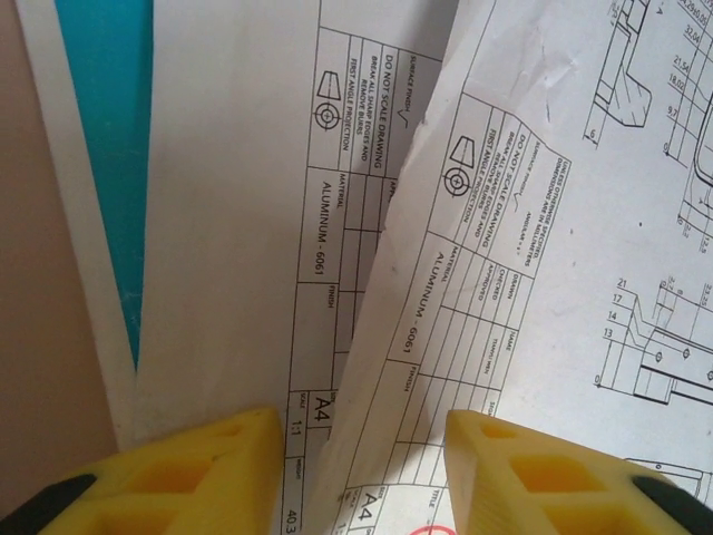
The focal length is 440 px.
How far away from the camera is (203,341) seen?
0.276ft

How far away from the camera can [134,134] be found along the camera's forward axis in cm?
7.7

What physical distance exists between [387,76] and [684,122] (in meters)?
0.094

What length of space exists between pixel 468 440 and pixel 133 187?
0.242ft

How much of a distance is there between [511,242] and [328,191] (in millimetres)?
47

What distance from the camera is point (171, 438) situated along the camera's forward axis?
2.98 inches

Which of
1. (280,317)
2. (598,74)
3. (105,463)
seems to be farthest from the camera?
(598,74)

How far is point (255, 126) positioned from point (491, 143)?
5.3cm

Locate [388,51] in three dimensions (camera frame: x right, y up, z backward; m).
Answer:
(0.007, 0.046, -0.092)

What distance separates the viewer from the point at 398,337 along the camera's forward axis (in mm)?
97

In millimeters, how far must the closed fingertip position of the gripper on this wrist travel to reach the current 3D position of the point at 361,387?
9

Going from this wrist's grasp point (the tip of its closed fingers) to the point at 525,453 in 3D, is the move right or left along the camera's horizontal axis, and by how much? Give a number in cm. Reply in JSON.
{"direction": "right", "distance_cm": 2.6}

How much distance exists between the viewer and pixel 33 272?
74 millimetres

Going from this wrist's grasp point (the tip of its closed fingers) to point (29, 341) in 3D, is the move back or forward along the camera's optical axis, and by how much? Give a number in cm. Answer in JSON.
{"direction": "back", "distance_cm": 1.9}

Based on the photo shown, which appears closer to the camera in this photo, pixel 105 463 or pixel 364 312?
pixel 105 463

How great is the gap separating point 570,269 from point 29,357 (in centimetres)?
12.0

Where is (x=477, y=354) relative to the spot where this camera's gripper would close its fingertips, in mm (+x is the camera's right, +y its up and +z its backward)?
(28, 14, -12)

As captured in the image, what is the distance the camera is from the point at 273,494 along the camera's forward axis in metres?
0.089

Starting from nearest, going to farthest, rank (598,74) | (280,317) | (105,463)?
(105,463)
(280,317)
(598,74)

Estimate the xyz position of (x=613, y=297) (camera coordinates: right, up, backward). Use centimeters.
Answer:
(7.2, -0.7, -12.1)

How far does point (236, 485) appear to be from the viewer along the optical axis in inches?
2.55

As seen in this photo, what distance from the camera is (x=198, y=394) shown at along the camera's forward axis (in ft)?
0.277

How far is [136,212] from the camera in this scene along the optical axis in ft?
0.257

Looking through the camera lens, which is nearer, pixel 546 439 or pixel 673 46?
pixel 546 439

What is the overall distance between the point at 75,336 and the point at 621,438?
0.465 feet

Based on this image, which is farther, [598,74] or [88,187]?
[598,74]

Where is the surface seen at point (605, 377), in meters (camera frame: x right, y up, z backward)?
(0.071, -0.030, -0.123)
